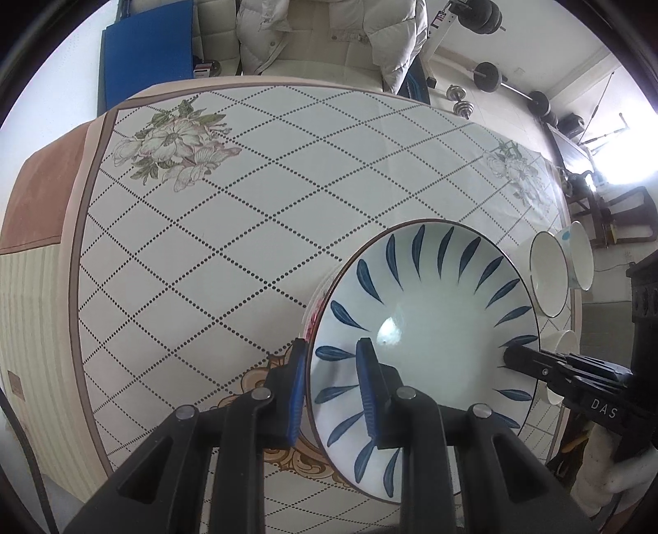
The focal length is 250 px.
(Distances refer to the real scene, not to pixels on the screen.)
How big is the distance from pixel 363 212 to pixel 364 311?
0.153 m

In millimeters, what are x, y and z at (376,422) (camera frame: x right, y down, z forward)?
(14, 44, 68)

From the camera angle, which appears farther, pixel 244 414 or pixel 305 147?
pixel 305 147

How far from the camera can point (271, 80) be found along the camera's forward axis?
0.263 metres

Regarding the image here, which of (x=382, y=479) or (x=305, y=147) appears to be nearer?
(x=382, y=479)

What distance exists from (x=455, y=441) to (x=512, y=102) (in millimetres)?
2716

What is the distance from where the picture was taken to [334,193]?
254 millimetres

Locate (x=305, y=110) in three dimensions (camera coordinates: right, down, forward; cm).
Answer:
(-3.1, -21.0, 26.0)

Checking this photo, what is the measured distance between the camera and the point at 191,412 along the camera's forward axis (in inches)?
2.51

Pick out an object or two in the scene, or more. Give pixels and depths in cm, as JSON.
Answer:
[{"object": "blue-leaf plate", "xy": [435, 324], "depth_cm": 15.0}]

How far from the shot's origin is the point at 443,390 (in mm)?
154

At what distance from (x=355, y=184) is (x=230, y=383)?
0.242 metres

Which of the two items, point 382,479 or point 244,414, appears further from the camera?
point 382,479

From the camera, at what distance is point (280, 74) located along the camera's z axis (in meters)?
0.582

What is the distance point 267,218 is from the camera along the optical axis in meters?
0.240

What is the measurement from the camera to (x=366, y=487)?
3.95 inches

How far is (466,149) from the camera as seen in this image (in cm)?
29.6

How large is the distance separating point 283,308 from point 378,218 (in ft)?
0.440
